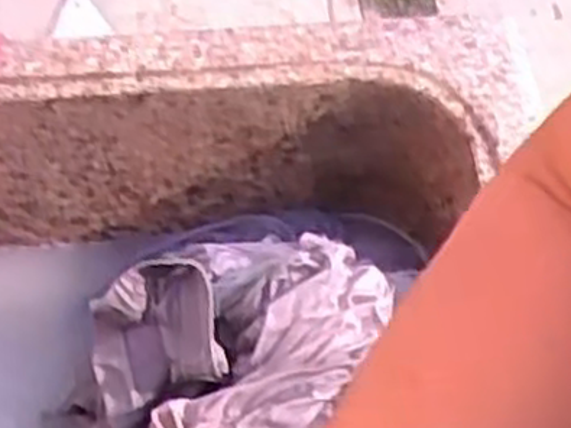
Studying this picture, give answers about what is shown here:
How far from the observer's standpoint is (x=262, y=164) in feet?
2.280

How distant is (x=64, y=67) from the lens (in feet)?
2.065

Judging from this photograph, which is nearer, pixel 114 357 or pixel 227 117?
pixel 114 357

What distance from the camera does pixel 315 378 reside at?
56.7 centimetres

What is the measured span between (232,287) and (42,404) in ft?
0.552

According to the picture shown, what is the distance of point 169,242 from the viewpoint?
2.429 feet

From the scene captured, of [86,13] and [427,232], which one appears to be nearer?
[427,232]

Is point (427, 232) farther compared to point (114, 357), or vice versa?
point (427, 232)

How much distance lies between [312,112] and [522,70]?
131mm

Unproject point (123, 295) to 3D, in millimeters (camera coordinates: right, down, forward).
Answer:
(-88, 44, 585)

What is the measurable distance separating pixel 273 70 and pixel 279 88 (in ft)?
0.038

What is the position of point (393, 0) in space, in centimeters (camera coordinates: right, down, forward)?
(18.0, -35.4, 181.0)

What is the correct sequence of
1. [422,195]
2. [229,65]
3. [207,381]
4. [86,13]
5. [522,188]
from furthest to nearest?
[86,13]
[422,195]
[229,65]
[207,381]
[522,188]

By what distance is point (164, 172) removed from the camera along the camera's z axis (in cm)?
69.1

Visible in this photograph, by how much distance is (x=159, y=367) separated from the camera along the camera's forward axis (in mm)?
586

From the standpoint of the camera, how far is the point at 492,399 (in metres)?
0.260

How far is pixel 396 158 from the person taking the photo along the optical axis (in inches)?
27.25

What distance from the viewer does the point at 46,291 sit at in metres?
0.721

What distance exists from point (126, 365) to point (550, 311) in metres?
0.365

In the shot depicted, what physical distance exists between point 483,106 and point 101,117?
0.226 metres

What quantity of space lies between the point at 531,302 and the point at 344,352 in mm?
308

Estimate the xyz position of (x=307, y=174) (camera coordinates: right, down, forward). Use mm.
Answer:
(14, -26, 708)

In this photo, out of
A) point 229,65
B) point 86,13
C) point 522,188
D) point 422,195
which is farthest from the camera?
point 86,13
